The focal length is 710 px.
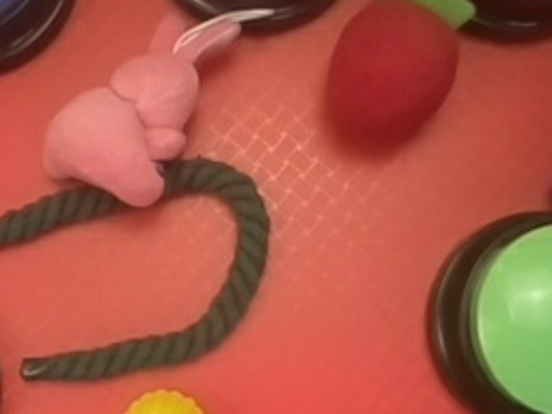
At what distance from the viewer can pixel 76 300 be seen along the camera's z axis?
0.281 metres

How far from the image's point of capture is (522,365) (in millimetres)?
257

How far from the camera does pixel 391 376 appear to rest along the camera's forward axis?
0.283 meters

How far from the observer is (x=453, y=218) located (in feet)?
0.982

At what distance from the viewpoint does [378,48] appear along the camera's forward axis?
269 millimetres

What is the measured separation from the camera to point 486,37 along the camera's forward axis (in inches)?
12.51

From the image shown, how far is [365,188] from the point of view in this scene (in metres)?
0.299

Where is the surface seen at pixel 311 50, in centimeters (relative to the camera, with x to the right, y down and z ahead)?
(1.5, -6.4, 30.9)

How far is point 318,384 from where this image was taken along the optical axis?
280 millimetres

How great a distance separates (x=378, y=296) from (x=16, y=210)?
0.491 feet

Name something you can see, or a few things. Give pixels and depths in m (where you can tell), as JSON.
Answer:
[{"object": "dark green rope", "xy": [251, 249]}, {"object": "plush", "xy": [121, 132], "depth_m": 0.260}]

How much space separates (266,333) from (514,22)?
0.165m

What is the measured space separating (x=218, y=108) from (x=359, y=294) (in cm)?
9.5

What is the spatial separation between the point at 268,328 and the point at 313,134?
0.269 feet

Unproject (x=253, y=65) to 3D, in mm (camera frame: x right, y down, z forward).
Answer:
(-9, -58, 306)
